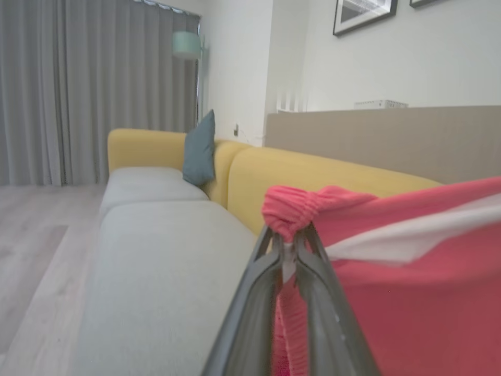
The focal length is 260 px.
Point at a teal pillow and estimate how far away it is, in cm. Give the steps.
Pixel: (199, 140)
Opposite edges: (198, 123), (198, 185)
Size in pixels = 185 − 123 = 62 px
Real size ≈ 41.6 cm
Depth = focal length × real size / size in pixels = 260 × 41.6 / 62 = 174.5 cm
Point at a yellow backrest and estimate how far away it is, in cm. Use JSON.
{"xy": [264, 166], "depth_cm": 112.6}
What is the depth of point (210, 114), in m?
1.68
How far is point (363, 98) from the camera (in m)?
1.35
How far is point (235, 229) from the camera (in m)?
1.06
